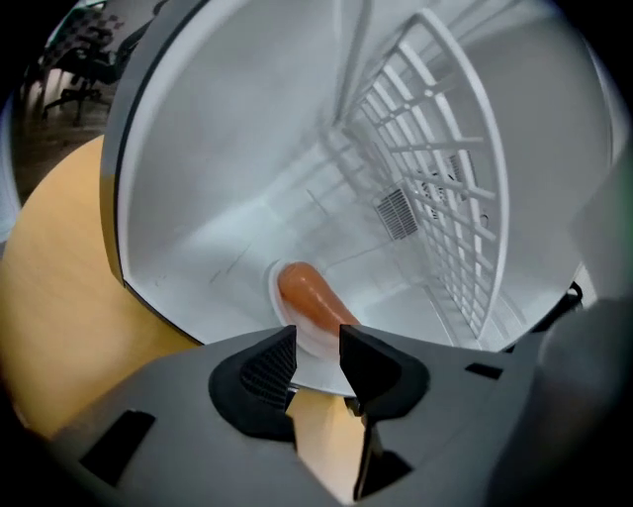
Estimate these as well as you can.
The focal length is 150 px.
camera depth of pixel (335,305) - 0.168 m
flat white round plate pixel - (276,297)
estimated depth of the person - No person in this image
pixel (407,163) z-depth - 0.143 m
